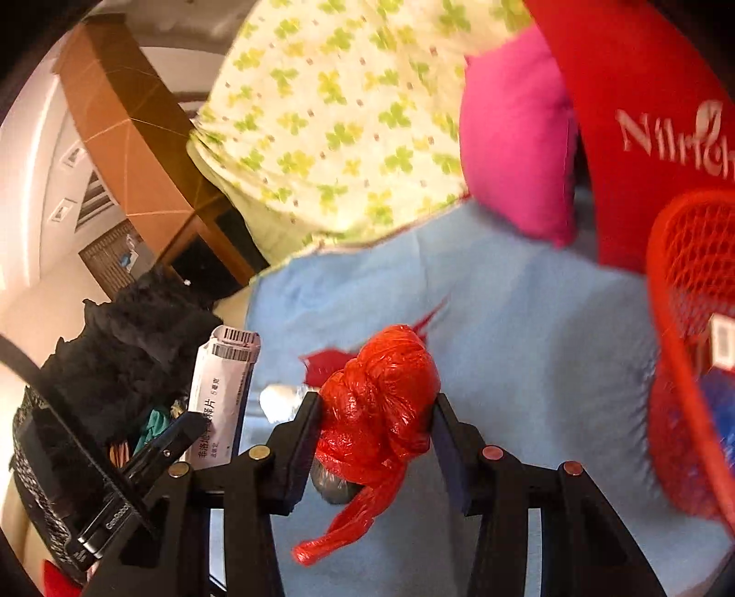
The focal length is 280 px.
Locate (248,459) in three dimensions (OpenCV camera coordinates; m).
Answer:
(-0.038, 0.042, 0.074)

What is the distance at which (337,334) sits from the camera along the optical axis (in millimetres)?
489

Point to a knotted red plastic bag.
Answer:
(381, 404)

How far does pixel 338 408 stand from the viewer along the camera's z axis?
0.116 m

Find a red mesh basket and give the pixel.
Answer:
(689, 349)

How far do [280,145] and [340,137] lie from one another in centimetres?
22.7

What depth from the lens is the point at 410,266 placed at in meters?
0.523

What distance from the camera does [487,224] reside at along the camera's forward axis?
1.599 ft

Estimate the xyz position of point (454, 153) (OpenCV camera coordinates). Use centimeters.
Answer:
(24.8, -51.7, 71.7)

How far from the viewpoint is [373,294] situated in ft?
1.727

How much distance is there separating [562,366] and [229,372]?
28.1cm

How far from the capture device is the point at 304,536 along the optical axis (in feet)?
0.748

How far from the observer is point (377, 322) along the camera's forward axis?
44.3 centimetres

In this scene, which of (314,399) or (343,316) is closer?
(314,399)

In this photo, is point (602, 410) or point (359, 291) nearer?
point (602, 410)

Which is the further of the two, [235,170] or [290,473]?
[235,170]

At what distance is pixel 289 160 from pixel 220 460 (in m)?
0.991

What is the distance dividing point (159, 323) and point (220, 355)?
0.712 metres

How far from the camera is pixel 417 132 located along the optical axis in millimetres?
741
